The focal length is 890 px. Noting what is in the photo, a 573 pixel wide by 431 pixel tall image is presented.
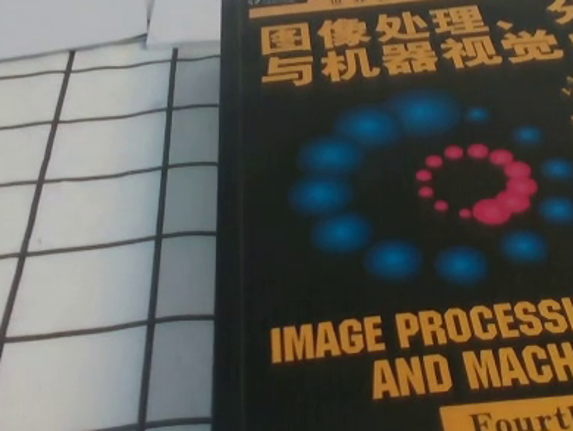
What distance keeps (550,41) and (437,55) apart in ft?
0.142

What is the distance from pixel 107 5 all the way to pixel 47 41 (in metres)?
0.040

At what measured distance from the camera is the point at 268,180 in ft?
0.953

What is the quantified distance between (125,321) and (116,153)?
93 millimetres

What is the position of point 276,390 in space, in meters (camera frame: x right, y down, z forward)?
(-0.002, 0.044, 0.227)

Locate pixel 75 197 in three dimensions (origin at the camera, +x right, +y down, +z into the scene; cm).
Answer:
(-8.0, -0.7, 34.8)

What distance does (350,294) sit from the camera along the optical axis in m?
0.247

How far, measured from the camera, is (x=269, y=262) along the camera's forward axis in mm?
262

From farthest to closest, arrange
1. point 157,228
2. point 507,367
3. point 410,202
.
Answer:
point 157,228 → point 410,202 → point 507,367

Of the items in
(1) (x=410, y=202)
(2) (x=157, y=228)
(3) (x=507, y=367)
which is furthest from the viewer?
(2) (x=157, y=228)

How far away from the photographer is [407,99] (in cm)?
31.6

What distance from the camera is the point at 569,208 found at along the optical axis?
0.264 m

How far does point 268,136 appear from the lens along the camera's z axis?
12.17 inches

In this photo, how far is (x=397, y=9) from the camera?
0.364 metres

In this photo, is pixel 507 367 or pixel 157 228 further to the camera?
pixel 157 228

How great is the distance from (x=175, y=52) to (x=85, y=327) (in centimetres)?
17.0

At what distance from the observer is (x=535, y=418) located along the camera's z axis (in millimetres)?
212

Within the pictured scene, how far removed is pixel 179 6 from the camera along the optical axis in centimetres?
45.5

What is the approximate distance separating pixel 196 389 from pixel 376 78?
5.18 inches

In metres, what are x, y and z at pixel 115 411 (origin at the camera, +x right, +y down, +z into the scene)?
(-0.051, 0.058, 0.270)

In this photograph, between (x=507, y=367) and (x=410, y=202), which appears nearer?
(x=507, y=367)

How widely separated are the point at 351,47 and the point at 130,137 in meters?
0.100
